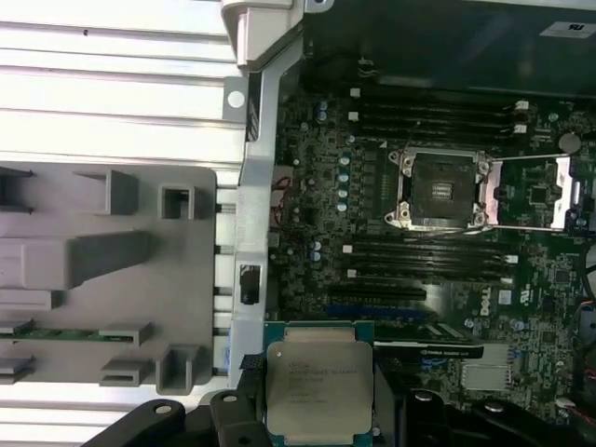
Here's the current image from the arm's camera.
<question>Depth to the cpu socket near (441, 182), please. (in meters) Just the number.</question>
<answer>0.336</answer>
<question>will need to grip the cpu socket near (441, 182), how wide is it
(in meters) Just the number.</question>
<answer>0.080</answer>
